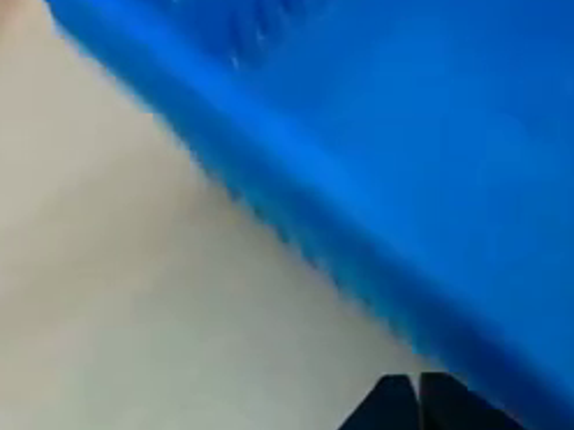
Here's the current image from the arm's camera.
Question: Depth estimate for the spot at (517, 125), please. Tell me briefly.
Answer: Looking through the camera, the spot at (517, 125) is about 0.172 m away.

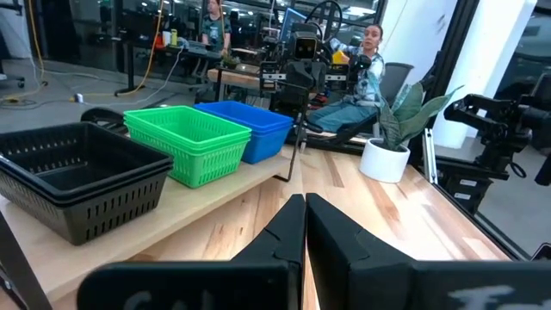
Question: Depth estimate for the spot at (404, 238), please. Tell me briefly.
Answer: Looking through the camera, the spot at (404, 238) is about 0.404 m away.

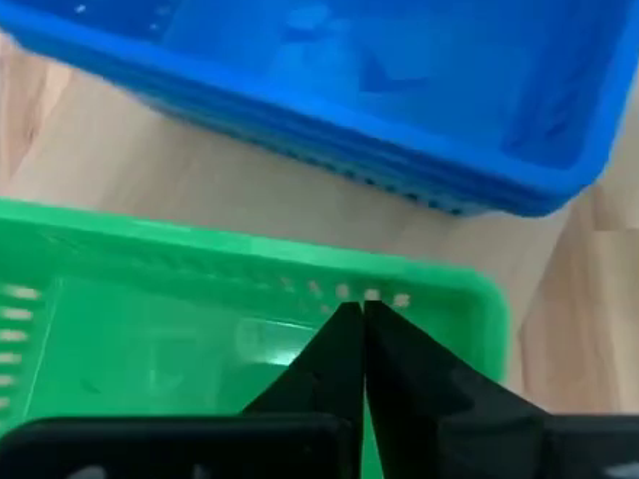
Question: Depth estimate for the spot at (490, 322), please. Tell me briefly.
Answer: Looking through the camera, the spot at (490, 322) is about 0.097 m away.

